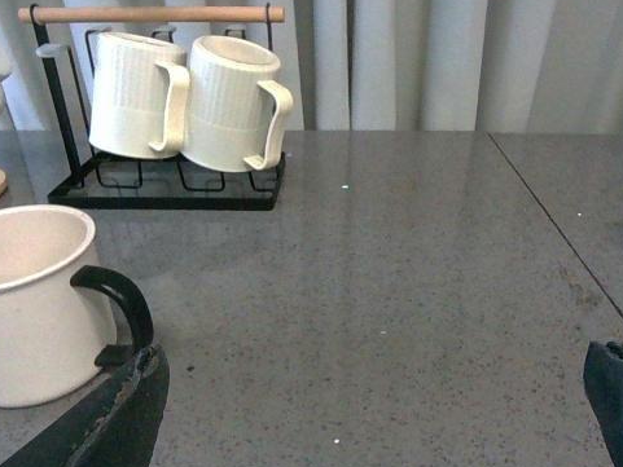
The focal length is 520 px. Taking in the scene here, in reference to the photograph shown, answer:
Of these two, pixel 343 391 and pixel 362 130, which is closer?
pixel 343 391

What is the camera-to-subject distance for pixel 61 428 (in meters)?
0.07

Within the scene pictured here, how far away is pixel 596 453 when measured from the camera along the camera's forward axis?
0.848 feet

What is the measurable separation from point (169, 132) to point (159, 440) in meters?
0.27

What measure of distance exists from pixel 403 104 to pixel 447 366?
505mm

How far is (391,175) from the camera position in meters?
0.59

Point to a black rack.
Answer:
(70, 118)

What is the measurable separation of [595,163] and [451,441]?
0.47 m

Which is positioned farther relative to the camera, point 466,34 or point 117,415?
point 466,34

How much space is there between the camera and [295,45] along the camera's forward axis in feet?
2.29

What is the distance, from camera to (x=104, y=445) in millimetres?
76

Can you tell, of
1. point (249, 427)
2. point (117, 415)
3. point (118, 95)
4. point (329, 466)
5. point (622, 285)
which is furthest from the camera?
point (118, 95)

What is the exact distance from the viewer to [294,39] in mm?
692

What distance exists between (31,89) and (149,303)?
523mm

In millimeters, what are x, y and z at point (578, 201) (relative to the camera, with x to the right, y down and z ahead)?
(272, -33, 520)

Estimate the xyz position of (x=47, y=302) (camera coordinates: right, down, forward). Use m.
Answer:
(-0.138, 0.036, 0.269)

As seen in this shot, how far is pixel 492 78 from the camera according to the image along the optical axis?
714 millimetres

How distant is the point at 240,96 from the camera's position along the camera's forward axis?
43.4cm
